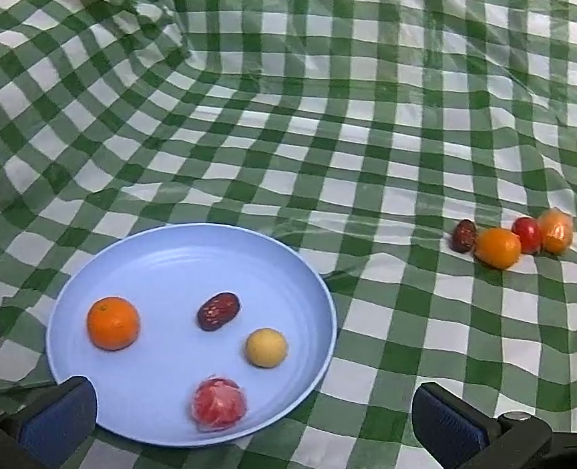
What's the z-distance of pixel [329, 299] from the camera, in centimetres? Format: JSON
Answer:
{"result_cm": 35}
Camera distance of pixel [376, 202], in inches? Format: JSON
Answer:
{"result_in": 19}
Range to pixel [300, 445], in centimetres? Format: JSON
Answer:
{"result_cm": 28}
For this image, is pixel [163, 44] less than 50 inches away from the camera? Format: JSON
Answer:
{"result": true}
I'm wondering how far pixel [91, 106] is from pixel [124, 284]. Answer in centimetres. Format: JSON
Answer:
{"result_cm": 26}
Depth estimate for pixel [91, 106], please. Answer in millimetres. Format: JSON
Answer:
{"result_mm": 526}
